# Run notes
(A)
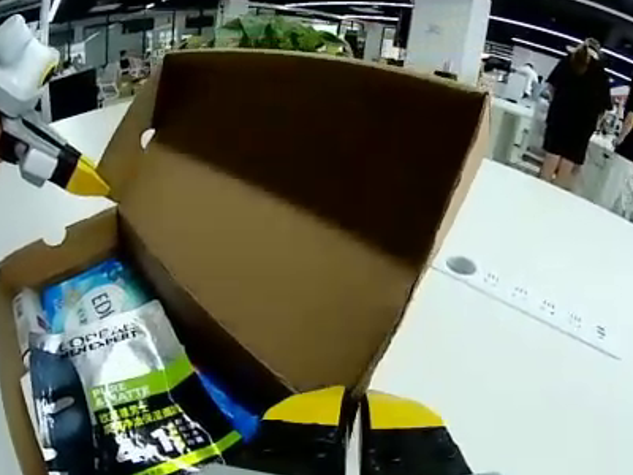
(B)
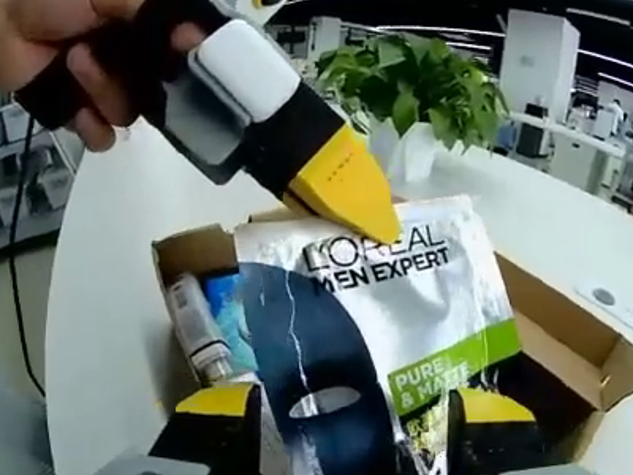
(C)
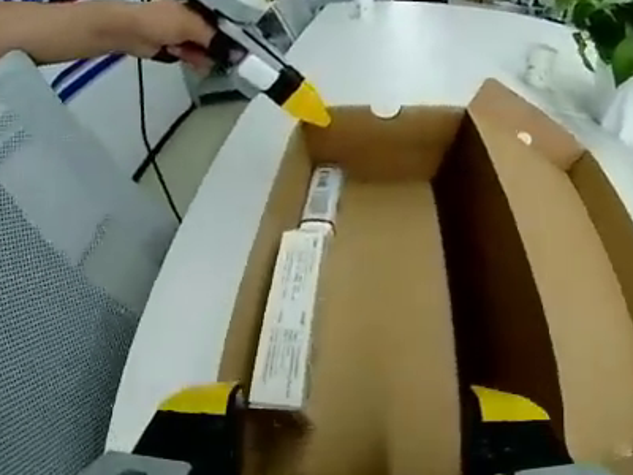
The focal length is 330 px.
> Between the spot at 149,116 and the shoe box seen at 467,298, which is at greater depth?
the spot at 149,116
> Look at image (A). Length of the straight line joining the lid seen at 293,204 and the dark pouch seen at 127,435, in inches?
6.4 in
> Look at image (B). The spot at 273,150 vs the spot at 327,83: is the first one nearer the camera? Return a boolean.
true
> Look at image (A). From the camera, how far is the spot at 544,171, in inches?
87.0 in
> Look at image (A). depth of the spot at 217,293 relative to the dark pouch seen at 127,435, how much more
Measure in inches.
2.3 in
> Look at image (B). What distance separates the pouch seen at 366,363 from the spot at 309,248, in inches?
1.7 in
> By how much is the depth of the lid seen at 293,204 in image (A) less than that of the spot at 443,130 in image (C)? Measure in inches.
3.9 in
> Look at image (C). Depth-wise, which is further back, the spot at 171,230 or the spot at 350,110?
the spot at 171,230
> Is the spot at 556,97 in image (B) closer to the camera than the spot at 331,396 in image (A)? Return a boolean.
false
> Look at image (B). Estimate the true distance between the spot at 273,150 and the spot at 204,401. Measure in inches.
3.2 in
